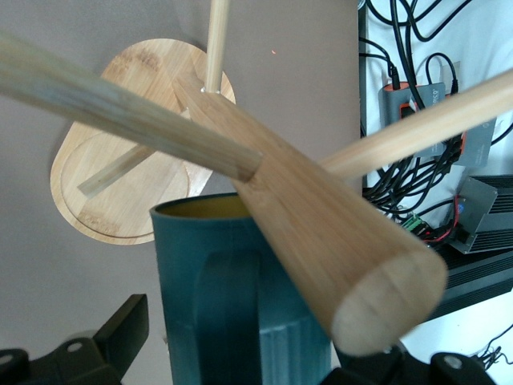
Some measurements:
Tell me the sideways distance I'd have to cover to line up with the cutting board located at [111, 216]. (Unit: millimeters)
left: 144
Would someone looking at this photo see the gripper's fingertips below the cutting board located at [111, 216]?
yes
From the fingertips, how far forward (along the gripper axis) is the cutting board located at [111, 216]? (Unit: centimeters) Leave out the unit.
16.1
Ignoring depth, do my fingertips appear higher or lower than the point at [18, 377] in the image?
higher
